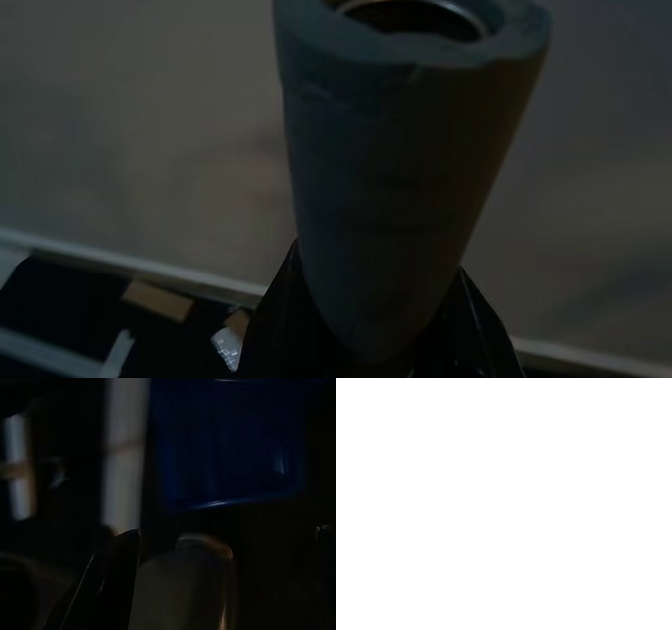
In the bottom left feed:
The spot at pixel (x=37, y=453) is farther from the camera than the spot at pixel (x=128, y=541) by 0.540 m.
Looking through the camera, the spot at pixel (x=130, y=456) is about 0.643 m away.
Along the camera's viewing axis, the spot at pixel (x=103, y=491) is 0.644 m out.
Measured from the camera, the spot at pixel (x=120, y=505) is 0.643 m away.
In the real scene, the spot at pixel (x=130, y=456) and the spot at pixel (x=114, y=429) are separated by 0.060 m, point to point.
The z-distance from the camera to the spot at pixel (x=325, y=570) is 0.096 m.
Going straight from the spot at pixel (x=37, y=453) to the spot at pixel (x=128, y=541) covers 0.596 m.
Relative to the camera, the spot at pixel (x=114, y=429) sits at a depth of 0.644 m.
